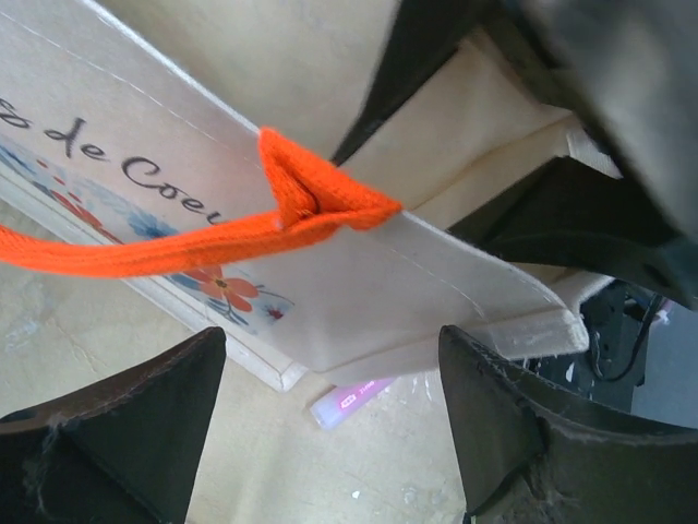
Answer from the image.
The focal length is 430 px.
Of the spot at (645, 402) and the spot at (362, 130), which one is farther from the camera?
the spot at (645, 402)

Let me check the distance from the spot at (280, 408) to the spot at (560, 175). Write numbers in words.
twenty-five centimetres

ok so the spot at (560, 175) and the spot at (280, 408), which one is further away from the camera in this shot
the spot at (280, 408)

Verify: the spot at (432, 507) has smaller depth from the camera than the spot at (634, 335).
yes

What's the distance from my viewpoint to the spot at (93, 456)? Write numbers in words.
seven centimetres

